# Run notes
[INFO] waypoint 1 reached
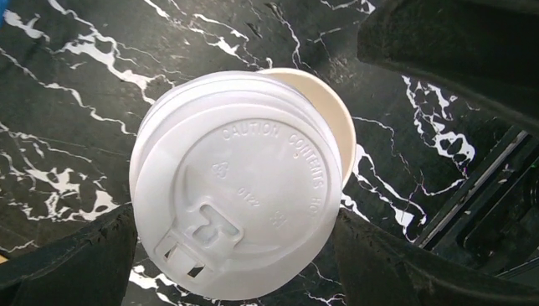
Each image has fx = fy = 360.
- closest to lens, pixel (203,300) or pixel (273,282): Pixel (273,282)
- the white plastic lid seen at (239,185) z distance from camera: 12.8 cm
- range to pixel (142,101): 26.9 cm
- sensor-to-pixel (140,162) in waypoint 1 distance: 12.1 cm
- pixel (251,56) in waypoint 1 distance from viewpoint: 28.1 cm
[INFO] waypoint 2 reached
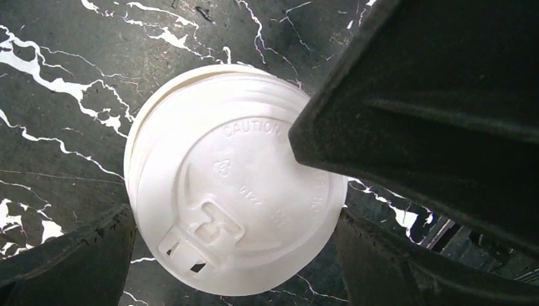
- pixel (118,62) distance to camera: 22.1 cm
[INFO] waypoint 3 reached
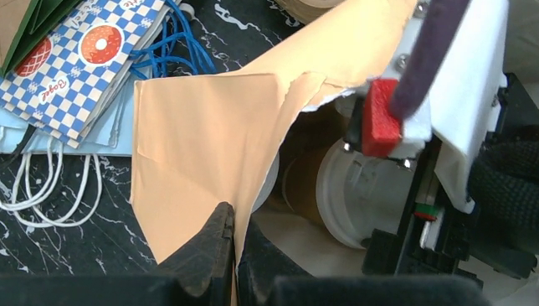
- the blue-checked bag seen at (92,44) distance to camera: 36.8 cm
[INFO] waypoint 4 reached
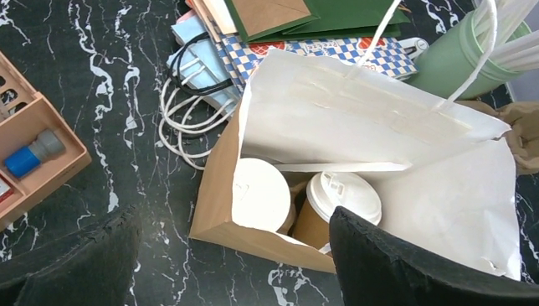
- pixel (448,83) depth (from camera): 55.3 cm
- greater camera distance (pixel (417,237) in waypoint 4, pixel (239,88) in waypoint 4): Pixel (239,88) in waypoint 4
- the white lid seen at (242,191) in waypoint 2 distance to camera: 12.9 cm
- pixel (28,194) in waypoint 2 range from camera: 22.4 cm
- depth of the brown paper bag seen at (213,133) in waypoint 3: 14.9 cm
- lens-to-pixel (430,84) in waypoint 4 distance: 57.7 cm
